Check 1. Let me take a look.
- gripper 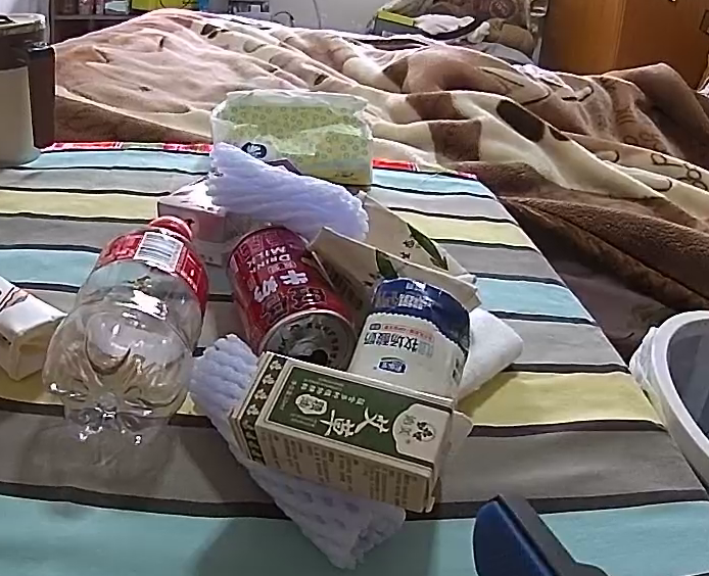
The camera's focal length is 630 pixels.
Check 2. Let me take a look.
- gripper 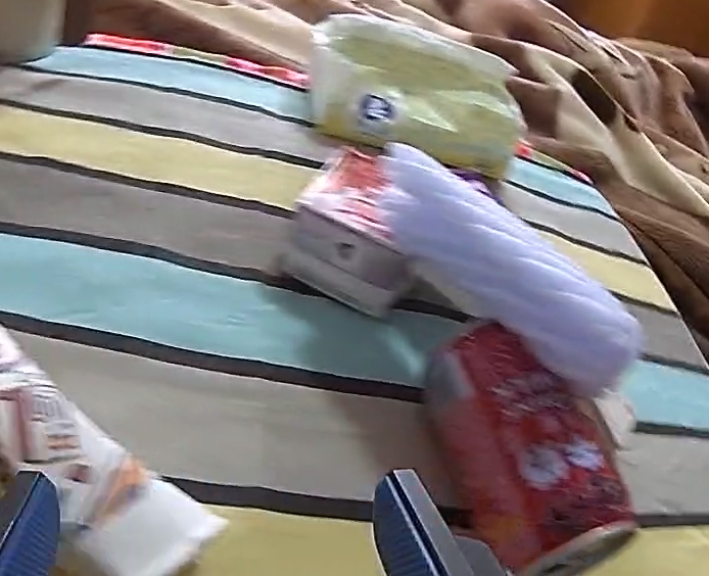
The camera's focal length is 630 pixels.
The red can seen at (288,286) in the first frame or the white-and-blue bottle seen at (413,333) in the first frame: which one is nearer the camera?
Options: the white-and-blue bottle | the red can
the white-and-blue bottle
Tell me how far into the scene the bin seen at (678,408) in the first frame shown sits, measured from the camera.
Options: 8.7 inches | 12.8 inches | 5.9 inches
12.8 inches
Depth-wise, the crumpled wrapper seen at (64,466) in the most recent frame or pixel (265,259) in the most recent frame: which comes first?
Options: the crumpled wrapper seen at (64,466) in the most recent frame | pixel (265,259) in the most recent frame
the crumpled wrapper seen at (64,466) in the most recent frame
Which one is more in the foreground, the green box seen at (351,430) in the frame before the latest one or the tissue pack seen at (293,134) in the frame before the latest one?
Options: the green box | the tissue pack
the green box
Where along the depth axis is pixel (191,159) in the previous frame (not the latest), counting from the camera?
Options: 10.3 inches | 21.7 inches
21.7 inches
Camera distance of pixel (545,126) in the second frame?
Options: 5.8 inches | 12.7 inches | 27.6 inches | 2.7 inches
27.6 inches
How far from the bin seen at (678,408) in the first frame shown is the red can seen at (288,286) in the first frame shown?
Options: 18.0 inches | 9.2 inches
9.2 inches
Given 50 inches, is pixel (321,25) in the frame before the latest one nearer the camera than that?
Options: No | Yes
No
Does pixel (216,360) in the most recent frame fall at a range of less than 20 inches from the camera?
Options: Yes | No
Yes
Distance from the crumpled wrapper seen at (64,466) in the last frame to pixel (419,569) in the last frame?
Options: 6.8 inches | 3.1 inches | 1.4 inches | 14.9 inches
3.1 inches
